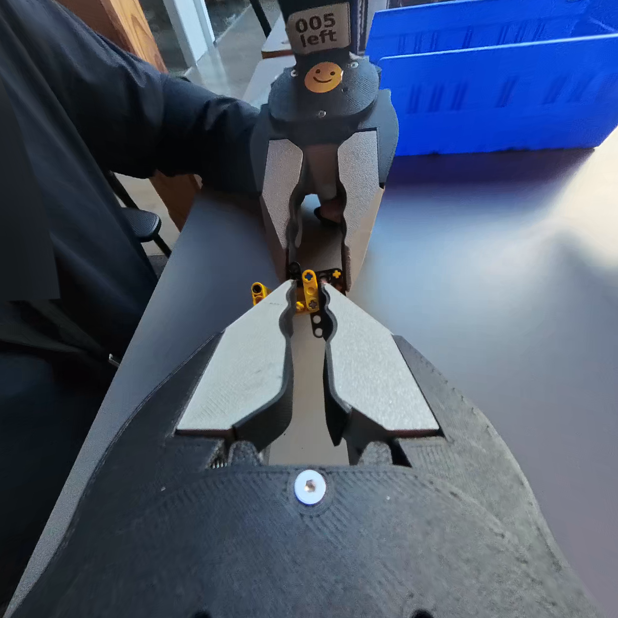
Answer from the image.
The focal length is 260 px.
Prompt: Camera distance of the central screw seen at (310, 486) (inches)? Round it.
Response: Around 2 in

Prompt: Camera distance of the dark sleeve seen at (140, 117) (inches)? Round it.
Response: Around 11 in

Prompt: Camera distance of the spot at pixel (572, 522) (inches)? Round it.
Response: Around 5 in

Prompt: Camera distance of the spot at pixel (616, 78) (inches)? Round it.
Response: Around 10 in

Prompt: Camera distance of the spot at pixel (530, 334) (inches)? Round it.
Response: Around 8 in

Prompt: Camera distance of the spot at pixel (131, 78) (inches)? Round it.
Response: Around 11 in

